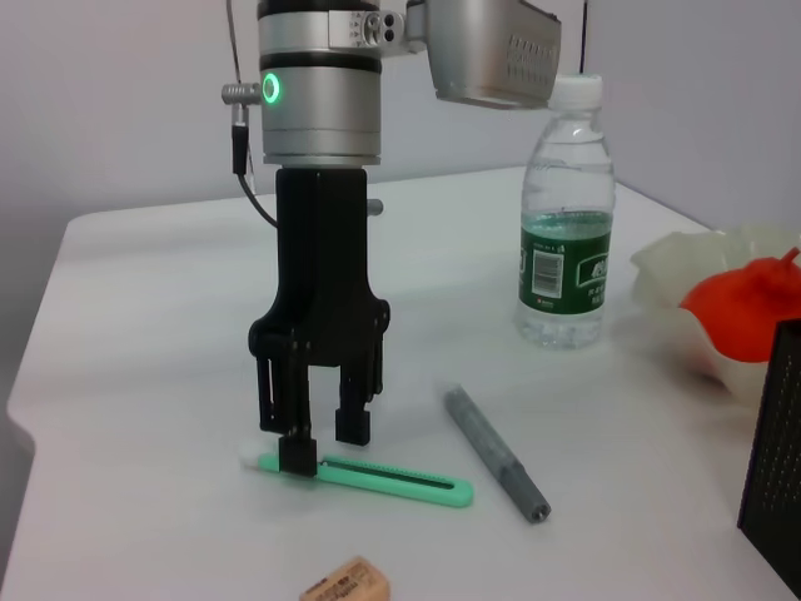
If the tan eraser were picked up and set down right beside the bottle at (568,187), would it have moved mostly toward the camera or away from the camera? Away from the camera
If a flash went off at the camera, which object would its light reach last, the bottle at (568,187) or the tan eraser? The bottle
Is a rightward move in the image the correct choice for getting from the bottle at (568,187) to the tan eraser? No
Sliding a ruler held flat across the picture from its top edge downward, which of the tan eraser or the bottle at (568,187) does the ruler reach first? The bottle
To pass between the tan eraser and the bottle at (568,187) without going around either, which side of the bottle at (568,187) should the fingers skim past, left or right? Left
